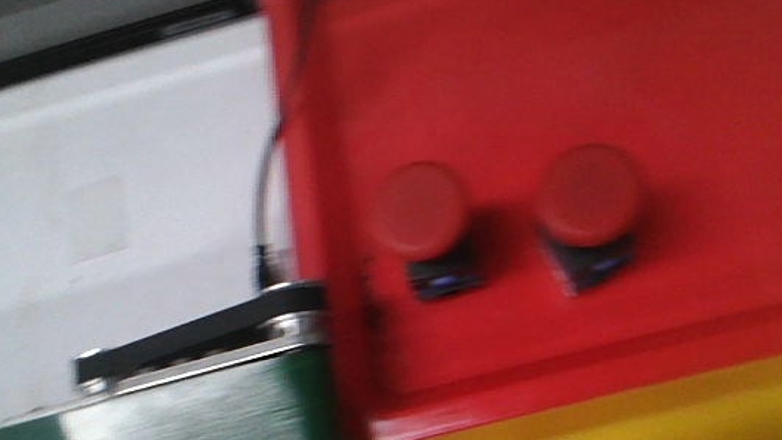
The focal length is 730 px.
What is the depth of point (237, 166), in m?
0.371
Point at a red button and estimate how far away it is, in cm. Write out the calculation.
Position in the image: (593, 191)
Endpoints: (539, 195), (643, 195)
Size in pixels = 643 - 539 = 104 px
Real size: about 3.6 cm
Distance from the camera = focal length * real size / size in pixels = 730 * 3.6 / 104 = 25.3 cm
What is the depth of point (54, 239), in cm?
37.7
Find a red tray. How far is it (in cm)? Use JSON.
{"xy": [754, 89], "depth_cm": 34.1}
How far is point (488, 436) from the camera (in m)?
0.308
